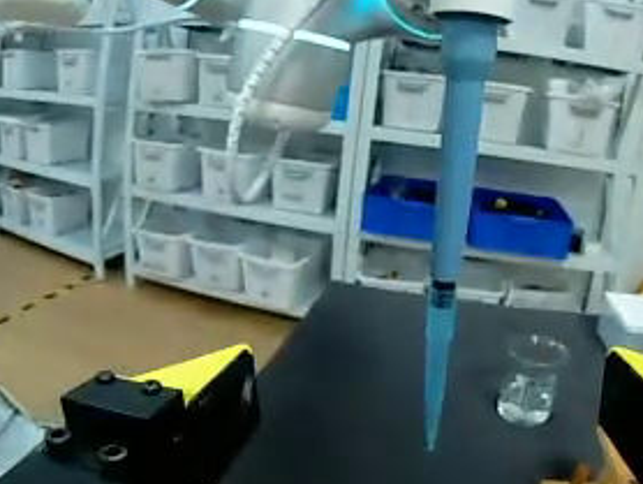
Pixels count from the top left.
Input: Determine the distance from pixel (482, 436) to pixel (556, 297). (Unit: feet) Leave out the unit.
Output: 6
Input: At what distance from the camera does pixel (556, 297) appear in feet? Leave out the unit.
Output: 7
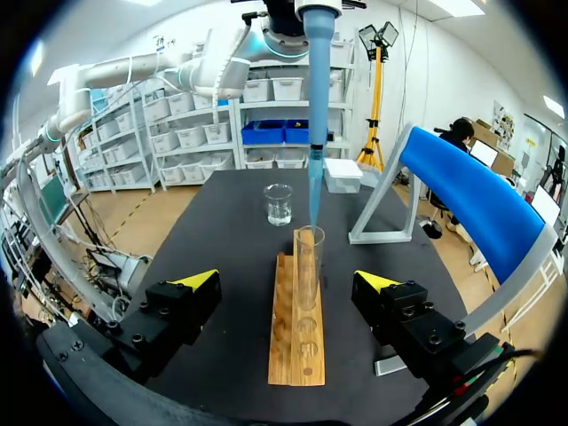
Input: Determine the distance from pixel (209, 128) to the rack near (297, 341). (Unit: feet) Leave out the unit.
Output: 7
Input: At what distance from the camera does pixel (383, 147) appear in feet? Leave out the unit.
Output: 7
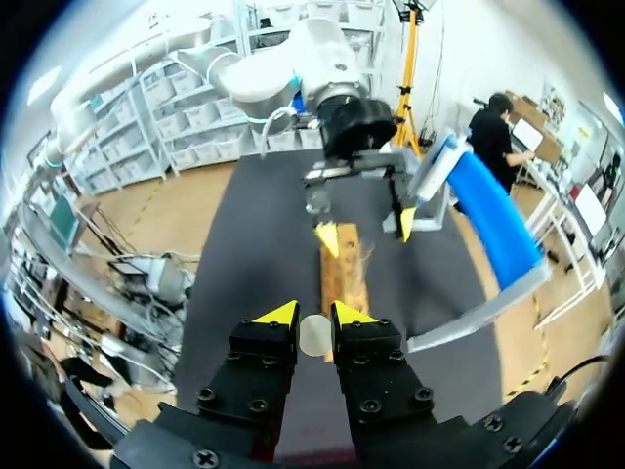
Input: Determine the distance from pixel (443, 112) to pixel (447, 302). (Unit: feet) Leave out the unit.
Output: 9
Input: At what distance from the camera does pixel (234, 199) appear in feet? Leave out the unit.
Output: 2
